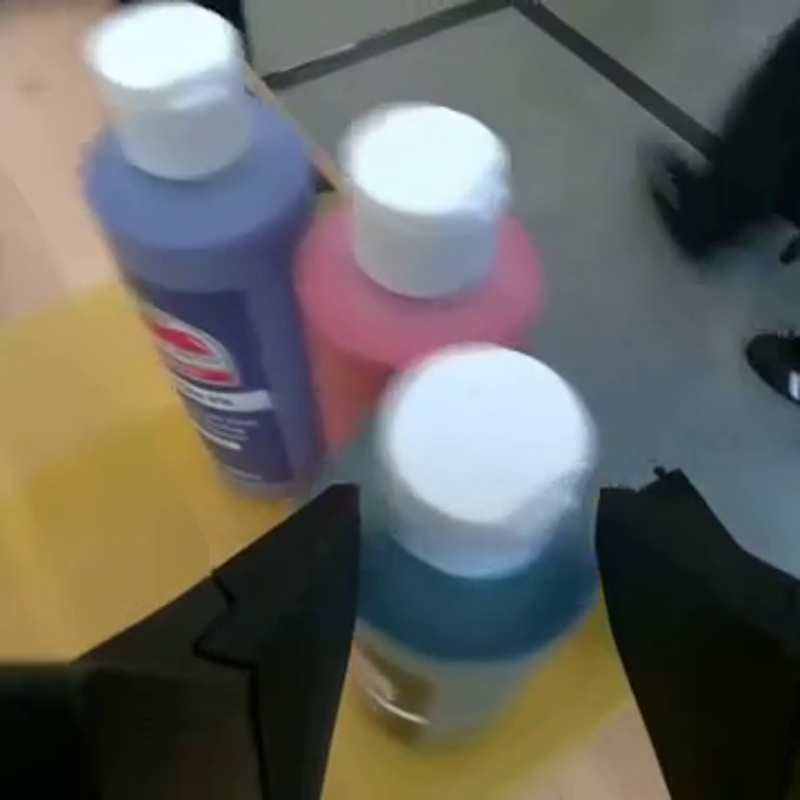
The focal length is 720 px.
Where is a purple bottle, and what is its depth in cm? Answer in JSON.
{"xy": [196, 174], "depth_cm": 14.6}
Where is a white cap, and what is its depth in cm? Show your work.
Location: (425, 156)
Endpoints: (425, 105), (425, 296)
Apparent size = 296 - 105 = 191 px
Actual size: about 3.3 cm
Depth = focal length * actual size / apparent size = 720 * 3.3 / 191 = 12.4 cm
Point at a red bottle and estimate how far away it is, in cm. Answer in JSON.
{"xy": [418, 267], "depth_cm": 12.6}
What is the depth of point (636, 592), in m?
0.091
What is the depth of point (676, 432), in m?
1.261
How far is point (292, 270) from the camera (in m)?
0.165
